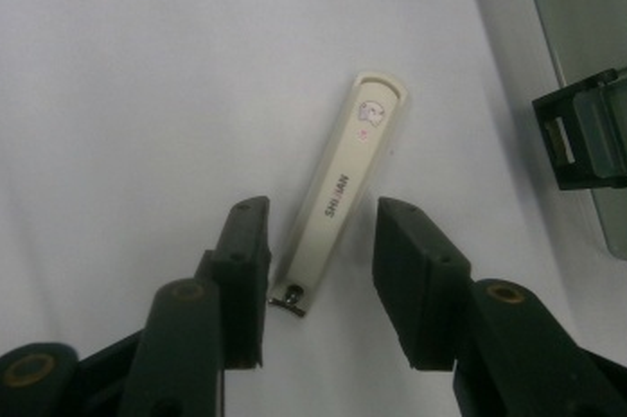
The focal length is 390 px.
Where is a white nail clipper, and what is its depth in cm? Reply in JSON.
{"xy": [360, 135], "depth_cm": 10.6}
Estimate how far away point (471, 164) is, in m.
0.12
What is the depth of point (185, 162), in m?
0.12
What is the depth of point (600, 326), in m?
0.12
